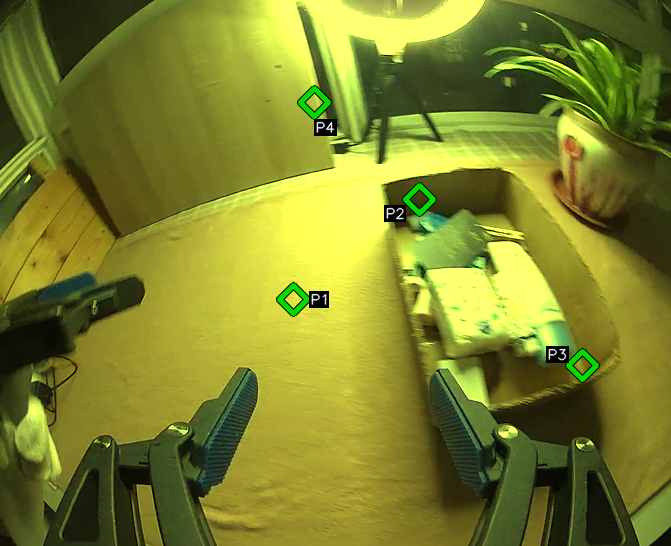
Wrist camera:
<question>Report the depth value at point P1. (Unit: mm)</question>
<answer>326 millimeters.</answer>
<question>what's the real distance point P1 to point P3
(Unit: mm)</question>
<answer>318 millimeters.</answer>
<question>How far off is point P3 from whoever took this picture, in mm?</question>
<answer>186 millimeters.</answer>
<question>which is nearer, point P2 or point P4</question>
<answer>Point P2.</answer>
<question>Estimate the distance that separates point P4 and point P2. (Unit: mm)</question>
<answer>260 millimeters.</answer>
